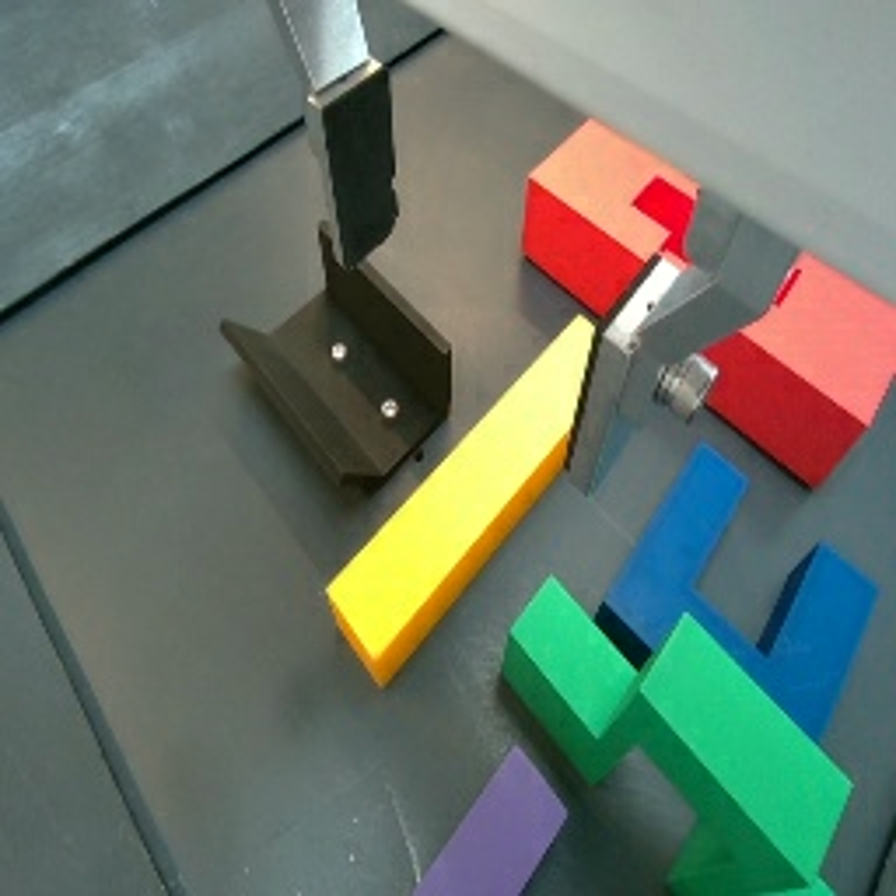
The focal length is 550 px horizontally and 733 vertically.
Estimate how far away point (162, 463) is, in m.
0.340
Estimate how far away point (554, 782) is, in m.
0.263
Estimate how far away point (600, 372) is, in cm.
12.0
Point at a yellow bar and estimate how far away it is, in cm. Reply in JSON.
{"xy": [397, 589], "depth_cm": 26.5}
